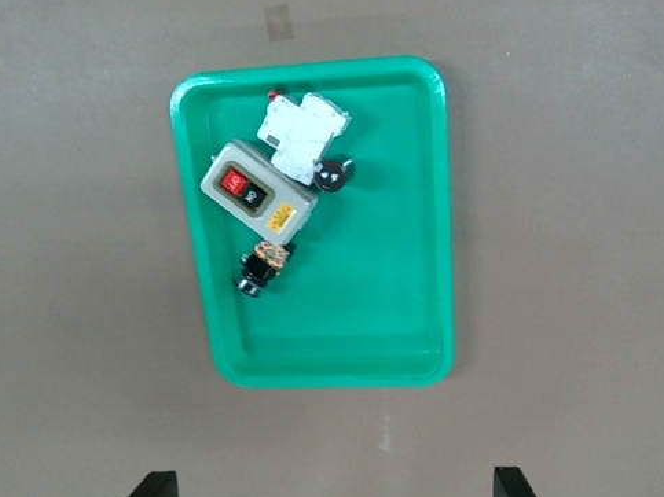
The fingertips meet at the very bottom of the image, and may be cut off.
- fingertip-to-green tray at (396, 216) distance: 40.2 cm
